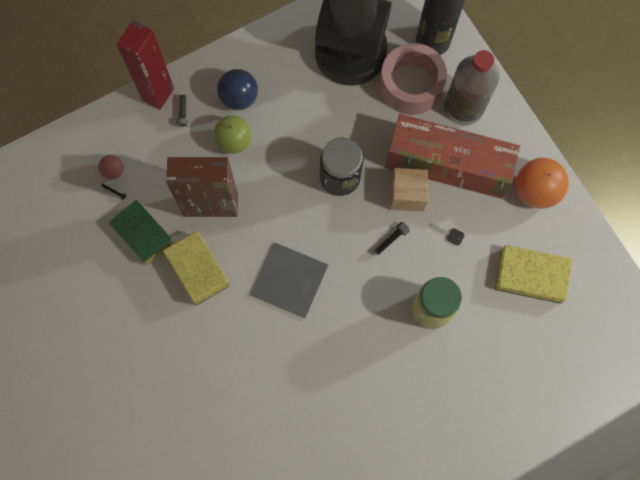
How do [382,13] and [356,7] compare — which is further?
[382,13]

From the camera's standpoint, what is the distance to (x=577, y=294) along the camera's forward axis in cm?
131.0

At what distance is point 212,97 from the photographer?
54.78 inches

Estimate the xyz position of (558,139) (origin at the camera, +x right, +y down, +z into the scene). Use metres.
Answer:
(0.676, -0.285, 2.384)

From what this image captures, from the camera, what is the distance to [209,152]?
1.366 meters

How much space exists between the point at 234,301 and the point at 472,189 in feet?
1.369

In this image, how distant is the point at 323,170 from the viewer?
4.187ft

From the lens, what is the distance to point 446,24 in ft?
4.311

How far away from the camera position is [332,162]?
4.131 ft

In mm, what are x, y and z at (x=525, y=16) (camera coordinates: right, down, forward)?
(607, -660, 2485)

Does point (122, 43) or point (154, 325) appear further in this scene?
point (154, 325)

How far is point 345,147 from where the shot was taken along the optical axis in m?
1.266

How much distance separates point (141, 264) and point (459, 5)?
0.631 m

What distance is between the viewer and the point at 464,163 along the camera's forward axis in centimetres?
128.6

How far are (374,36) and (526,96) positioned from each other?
1.258 metres

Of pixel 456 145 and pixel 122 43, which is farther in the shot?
pixel 456 145

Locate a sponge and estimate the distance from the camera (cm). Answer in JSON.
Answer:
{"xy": [533, 274], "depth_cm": 129.1}

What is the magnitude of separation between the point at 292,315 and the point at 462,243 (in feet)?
0.956
